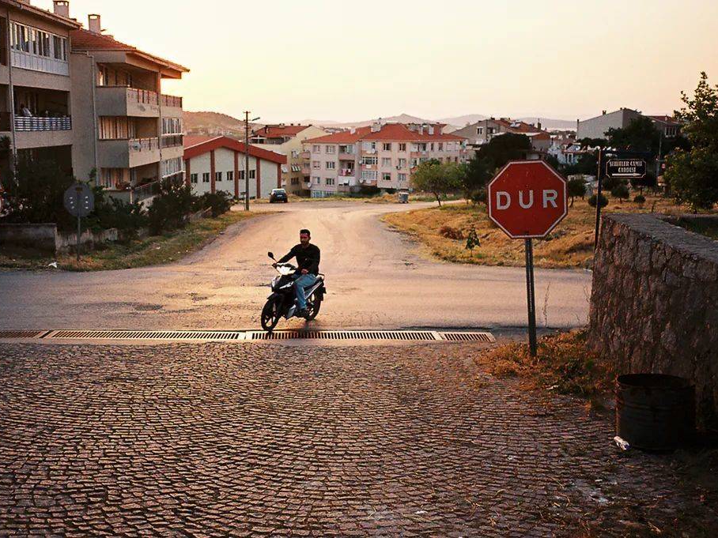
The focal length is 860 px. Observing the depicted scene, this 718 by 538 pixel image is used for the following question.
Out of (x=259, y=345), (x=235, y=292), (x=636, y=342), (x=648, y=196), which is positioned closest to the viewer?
(x=636, y=342)

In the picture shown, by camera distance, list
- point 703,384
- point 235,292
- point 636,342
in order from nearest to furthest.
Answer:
point 703,384 < point 636,342 < point 235,292

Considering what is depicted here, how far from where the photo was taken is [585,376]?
9.12 metres

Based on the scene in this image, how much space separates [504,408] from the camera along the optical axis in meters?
8.33

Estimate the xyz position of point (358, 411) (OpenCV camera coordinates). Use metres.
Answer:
(0.00, 1.38, 8.32)

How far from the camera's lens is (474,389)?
30.2 ft

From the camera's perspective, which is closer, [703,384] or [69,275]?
[703,384]

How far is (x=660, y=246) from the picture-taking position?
7998 millimetres

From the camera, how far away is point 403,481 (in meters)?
6.29

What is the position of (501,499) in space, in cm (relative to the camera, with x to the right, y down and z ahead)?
(98, 158, 588)

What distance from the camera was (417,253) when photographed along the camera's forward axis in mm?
31257

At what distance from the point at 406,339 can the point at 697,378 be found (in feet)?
20.8

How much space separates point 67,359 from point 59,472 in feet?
14.4

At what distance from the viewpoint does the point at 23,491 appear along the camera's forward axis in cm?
593

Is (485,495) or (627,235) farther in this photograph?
(627,235)

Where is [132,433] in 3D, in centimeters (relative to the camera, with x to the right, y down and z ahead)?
(-197, 143, 742)

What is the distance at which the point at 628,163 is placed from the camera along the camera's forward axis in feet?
44.4

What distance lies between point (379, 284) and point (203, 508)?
47.6ft

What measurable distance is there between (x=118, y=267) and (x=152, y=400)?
16607mm

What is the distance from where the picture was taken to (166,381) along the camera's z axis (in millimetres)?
9460

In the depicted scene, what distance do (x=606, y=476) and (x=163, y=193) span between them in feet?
120

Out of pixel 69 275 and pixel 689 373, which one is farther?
pixel 69 275

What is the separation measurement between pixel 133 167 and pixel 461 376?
43.8 metres
